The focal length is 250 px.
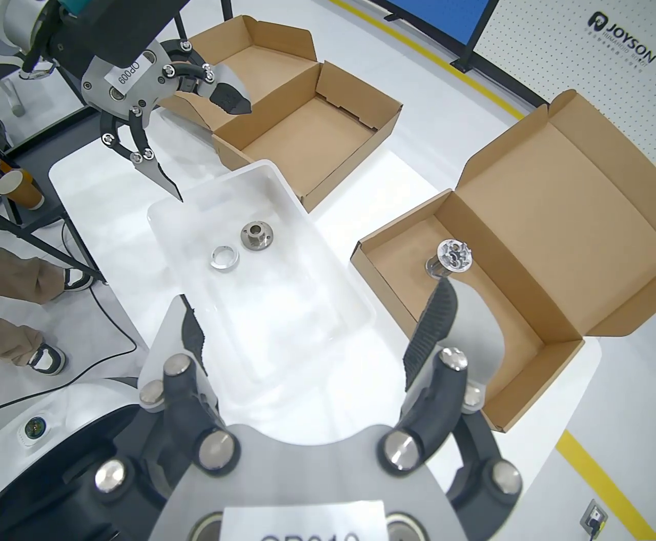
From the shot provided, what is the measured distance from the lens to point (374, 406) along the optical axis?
0.360 metres

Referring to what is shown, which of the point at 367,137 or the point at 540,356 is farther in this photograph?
the point at 367,137

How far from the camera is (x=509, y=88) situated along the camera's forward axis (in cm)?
137.9

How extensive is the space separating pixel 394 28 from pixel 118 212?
78.64 inches

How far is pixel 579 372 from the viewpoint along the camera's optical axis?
39.0 centimetres

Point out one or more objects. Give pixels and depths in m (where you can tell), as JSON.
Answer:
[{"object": "flanged metal hub", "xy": [257, 236], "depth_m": 0.412}, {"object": "paper cup", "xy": [20, 186]}, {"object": "metal ring", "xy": [223, 257]}]

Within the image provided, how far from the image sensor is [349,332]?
0.394 m

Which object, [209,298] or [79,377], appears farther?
[79,377]

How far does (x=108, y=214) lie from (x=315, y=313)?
1.373ft

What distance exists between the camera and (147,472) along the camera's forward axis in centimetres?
6.1

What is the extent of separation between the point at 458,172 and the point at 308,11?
150.1 cm

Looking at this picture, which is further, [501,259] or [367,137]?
[367,137]

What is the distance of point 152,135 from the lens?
49.8 centimetres

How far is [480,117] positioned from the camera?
1360 mm

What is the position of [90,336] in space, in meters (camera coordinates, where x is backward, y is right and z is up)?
(-1.030, -1.034, -0.315)

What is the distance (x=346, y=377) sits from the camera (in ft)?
1.219

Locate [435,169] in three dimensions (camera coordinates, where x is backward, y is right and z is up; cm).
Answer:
(-122.7, 56.8, 48.8)

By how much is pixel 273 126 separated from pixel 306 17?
65.20 inches
